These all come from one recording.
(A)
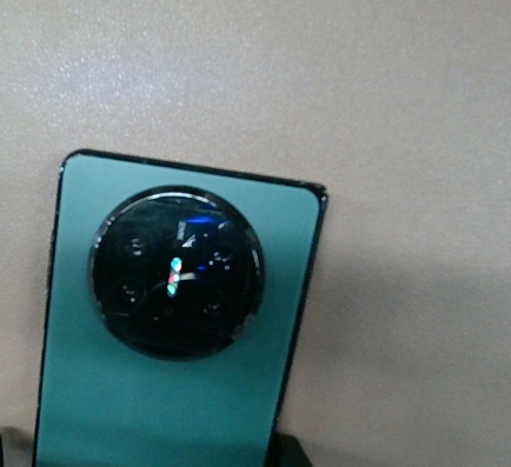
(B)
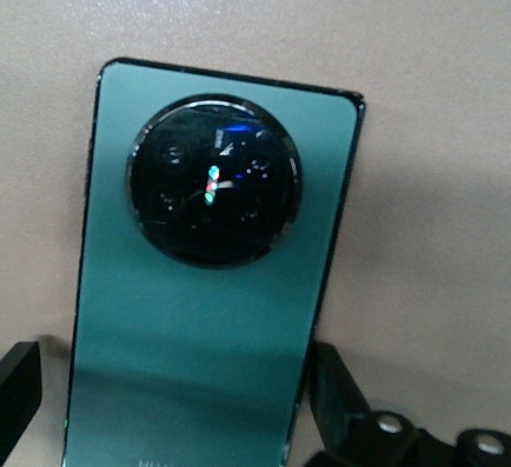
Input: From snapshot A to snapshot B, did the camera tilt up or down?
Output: down
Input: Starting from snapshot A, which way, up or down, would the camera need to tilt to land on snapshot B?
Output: down
